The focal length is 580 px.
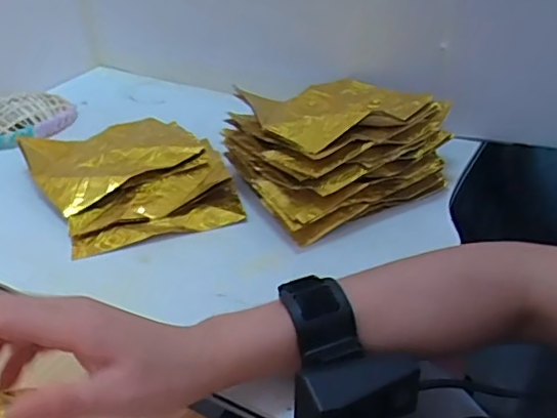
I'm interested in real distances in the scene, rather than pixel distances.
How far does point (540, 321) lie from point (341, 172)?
185mm

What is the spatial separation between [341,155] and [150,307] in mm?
192

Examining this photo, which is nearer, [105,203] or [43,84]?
[105,203]

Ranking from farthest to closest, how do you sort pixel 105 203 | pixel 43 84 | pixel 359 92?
pixel 43 84
pixel 359 92
pixel 105 203

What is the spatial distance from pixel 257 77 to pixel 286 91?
45 millimetres

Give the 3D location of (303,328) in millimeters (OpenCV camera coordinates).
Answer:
(14, 67, 325)

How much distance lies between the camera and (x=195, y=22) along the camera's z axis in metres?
0.652

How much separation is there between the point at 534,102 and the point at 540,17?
12.2 centimetres

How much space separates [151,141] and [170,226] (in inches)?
5.04

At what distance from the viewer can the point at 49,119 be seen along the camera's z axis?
0.673 m

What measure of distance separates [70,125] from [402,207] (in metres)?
0.422

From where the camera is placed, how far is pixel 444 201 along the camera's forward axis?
506mm

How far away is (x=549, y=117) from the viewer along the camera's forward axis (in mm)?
528

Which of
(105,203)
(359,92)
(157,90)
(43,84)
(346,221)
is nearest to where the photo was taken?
(346,221)

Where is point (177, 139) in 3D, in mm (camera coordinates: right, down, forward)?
(-104, -71, 590)

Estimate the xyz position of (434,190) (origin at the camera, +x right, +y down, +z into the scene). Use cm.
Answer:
(13.8, -1.7, 50.7)

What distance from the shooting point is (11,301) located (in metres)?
0.269

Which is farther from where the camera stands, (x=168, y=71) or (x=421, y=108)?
(x=168, y=71)

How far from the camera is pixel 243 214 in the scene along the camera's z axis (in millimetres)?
499

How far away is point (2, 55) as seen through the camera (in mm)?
764

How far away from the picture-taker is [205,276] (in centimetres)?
43.9

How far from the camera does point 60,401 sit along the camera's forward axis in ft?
0.817

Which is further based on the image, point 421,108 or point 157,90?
point 157,90
